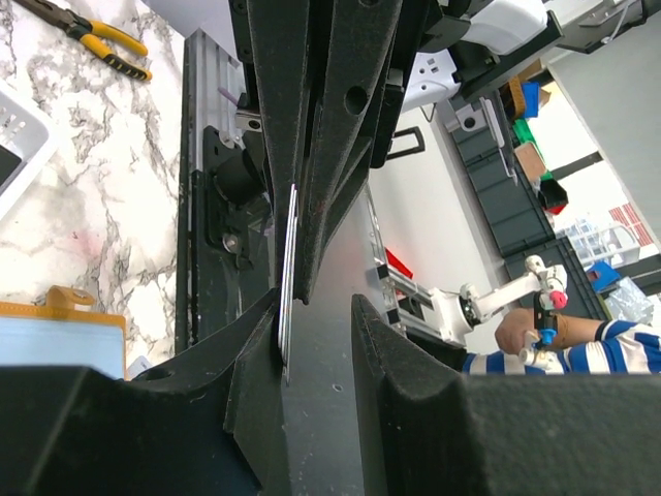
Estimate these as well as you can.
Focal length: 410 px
Measured from the camera, the basket located at (28,144) is 0.337 meters away.
The side offset from the fingertips to the basket located at (28,144) works out to 0.250 meters left.
